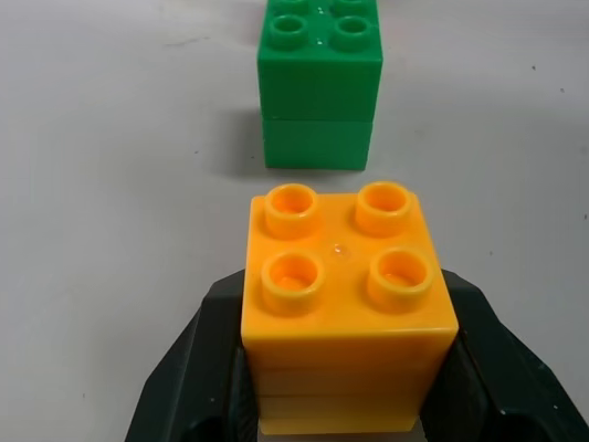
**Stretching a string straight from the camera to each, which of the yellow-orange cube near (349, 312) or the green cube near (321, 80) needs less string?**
the yellow-orange cube

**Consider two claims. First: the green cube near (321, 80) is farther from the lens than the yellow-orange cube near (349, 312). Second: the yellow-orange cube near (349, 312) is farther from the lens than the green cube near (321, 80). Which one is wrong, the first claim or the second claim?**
the second claim

